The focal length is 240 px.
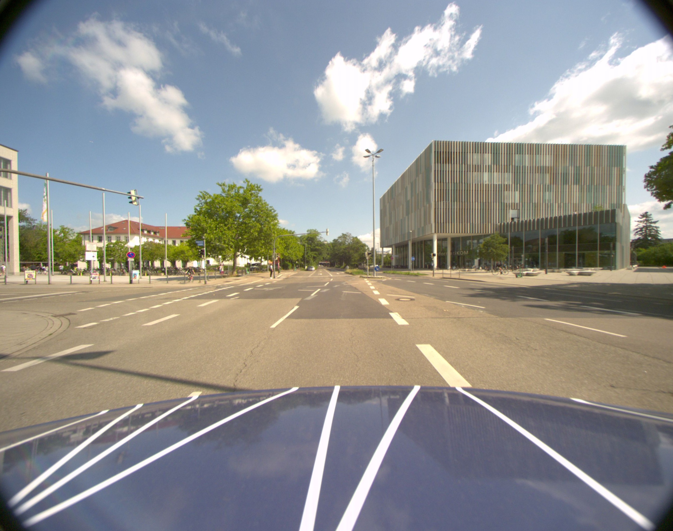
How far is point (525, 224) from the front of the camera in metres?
47.9

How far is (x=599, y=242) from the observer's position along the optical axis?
4002 cm

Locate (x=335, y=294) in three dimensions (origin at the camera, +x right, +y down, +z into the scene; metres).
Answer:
(-0.14, 1.52, 13.72)

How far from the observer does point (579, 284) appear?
56.7 ft

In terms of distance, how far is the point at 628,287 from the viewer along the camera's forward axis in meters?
14.7

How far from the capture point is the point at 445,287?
16.1 meters

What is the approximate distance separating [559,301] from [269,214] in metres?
28.7

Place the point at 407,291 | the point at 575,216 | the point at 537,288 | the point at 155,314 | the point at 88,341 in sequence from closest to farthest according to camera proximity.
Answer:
1. the point at 88,341
2. the point at 155,314
3. the point at 407,291
4. the point at 537,288
5. the point at 575,216

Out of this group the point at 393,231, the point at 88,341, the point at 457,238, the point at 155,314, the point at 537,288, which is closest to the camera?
the point at 88,341

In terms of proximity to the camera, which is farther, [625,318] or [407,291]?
[407,291]

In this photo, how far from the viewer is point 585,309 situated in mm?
8174

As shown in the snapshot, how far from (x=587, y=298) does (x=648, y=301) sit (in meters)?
1.95

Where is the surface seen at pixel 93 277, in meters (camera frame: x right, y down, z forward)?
(-34.17, 1.35, 32.99)

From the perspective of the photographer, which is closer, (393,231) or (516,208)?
(516,208)

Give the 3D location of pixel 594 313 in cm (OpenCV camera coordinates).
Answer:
(822, 144, 755)

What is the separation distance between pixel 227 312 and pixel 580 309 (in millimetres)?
12389

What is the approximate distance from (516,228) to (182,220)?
59457mm

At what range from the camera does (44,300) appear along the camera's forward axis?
12.5 meters

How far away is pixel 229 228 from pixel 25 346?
2368 cm

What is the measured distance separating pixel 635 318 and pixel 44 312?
67.7 feet

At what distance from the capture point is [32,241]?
6037 centimetres

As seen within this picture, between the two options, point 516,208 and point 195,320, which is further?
point 516,208

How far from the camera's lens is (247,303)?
10483 millimetres
